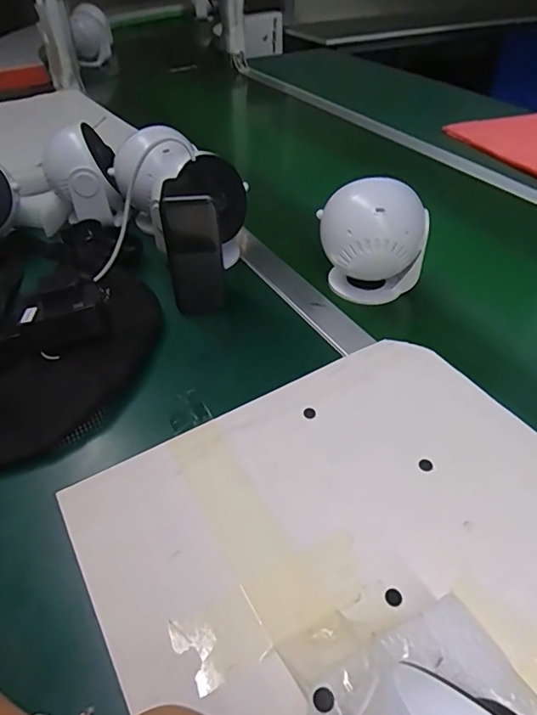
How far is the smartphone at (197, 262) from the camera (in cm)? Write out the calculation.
Edges: (185, 196), (203, 314)
Real span parallel to the image plane ≈ 11.8 cm
Span in the image = √((203 − 185)² + (314 − 196)²) = 119 px
Focal length ≈ 490 px
Distance from the camera = focal length × real span ÷ span in the image = 490 × 11.8 ÷ 119 = 48.6 cm
